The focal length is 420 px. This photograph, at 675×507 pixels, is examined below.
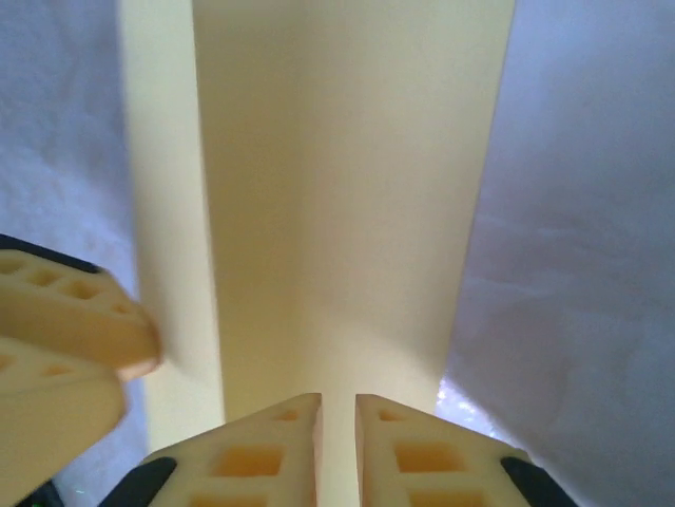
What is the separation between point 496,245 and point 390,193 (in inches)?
1.17

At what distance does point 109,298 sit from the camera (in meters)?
0.131

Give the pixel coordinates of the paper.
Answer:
(338, 190)

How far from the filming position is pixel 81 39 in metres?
0.226

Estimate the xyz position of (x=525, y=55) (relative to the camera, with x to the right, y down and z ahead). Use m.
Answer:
(0.037, -0.040, 0.082)

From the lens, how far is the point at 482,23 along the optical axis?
0.282ft

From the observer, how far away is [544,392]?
87 mm

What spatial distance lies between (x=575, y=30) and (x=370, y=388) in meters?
0.096

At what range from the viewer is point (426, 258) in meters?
0.102

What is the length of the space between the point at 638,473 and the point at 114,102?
9.67 inches

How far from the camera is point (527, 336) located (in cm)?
8.8

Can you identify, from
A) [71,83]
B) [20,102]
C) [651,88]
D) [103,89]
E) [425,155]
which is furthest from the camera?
[20,102]

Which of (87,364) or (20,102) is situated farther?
(20,102)

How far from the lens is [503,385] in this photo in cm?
9.3

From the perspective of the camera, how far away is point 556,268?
0.271 feet

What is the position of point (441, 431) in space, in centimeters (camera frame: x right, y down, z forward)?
(1.8, 3.0, 7.3)

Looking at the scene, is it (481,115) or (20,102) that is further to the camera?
(20,102)
